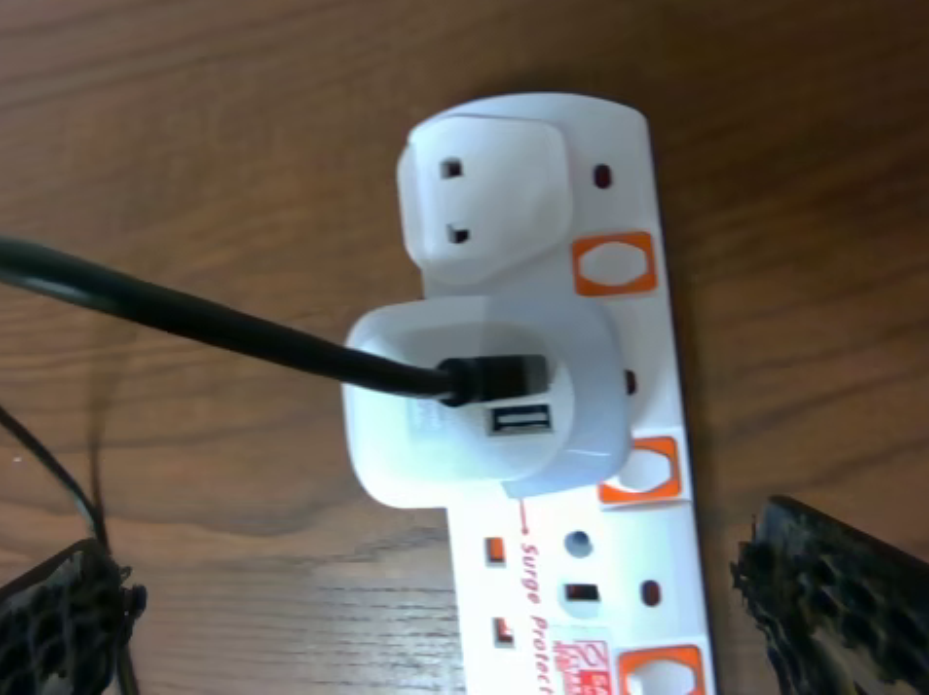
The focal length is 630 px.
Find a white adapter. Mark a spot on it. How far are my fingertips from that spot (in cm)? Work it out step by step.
Where the fingertips would meet: at (409, 573), depth ≈ 9.5 cm
White adapter: at (526, 176), depth ≈ 16.7 cm
Forward = object depth - fingertip depth = 16.7 - 9.5 = 7.2 cm
Right of the fingertips ≈ 3.1 cm
Down from the fingertips ≈ -7.8 cm
Distance = √(forward² + right² + down²) = √(7.2² + 3.1² + (-7.8)²) = 11.1 cm
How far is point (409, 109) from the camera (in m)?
0.21
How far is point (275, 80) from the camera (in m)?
0.23
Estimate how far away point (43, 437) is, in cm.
26.4
